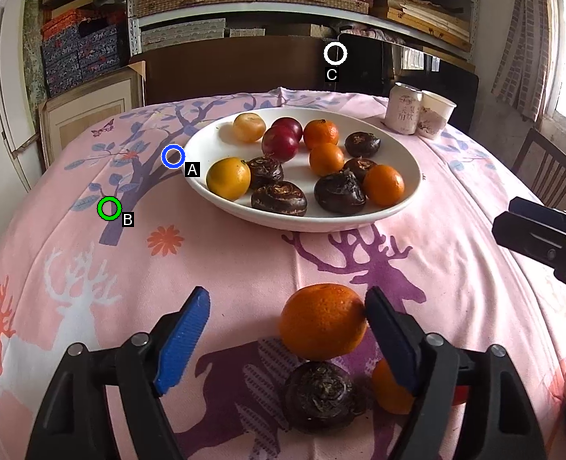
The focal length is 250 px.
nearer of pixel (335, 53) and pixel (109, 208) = Pixel (109, 208)
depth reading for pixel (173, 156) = 11.2 inches
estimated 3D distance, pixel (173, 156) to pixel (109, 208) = 4.3 inches
